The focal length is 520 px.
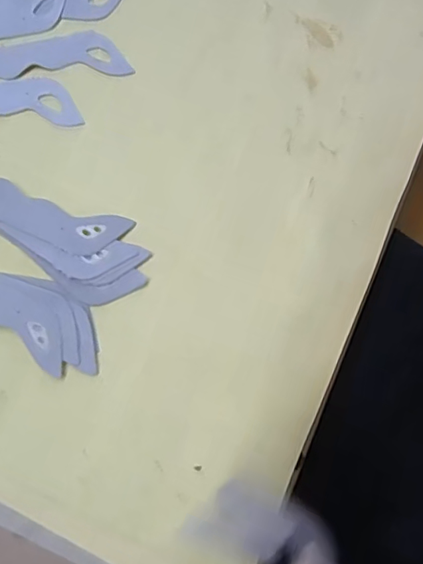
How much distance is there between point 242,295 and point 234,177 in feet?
0.252

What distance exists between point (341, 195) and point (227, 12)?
15.6cm

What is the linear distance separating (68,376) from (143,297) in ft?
0.211

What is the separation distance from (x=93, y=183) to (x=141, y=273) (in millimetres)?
66

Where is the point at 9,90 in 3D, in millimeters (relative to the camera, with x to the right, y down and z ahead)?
(-137, -130, 328)

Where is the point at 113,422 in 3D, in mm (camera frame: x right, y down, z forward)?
(-58, 80, 310)

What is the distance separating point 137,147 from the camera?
0.332m

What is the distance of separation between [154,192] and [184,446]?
0.505ft

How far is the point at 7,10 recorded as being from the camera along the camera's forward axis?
0.333 meters

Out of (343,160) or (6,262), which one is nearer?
(6,262)

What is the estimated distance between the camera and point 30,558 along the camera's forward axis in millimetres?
293

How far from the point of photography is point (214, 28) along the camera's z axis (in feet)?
1.168

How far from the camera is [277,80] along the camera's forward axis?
35.3 cm

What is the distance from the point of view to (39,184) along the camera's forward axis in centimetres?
31.9

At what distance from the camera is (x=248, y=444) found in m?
0.313

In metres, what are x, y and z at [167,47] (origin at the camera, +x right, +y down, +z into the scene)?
(-0.031, -0.166, 0.348)

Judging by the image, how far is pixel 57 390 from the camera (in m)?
0.307

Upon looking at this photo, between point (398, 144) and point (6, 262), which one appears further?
point (398, 144)

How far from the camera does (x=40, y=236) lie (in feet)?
1.008

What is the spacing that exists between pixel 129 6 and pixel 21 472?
0.310 meters
